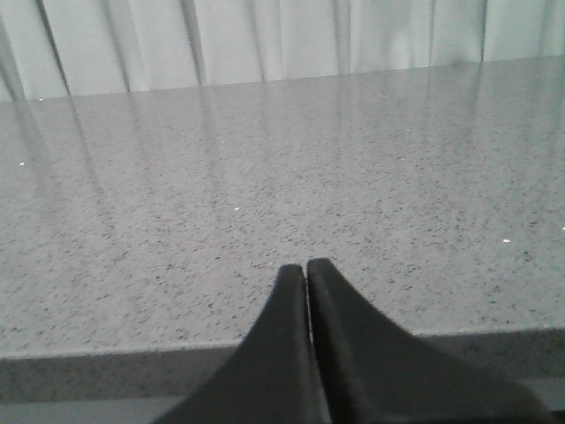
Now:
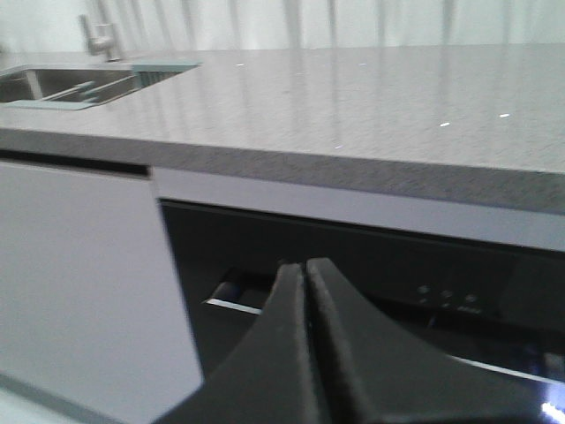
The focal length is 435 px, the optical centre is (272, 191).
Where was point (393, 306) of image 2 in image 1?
out of view
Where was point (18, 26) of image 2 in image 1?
out of view
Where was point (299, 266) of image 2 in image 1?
on the gripper
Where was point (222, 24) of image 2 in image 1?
out of view
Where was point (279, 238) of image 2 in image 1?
out of view
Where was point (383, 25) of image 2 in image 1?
[121, 67]
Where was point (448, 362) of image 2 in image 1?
on the gripper
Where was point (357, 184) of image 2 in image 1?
out of view
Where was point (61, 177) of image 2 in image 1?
out of view
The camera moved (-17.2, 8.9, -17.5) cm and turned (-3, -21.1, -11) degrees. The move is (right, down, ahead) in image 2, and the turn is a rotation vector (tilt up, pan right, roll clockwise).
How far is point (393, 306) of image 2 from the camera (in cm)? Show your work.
Match in image 1: out of view, so can't triangulate
Depth by eye ≈ 53.4 cm
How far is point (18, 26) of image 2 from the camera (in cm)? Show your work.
Match in image 1: out of view, so can't triangulate
Depth by eye ≈ 141.3 cm
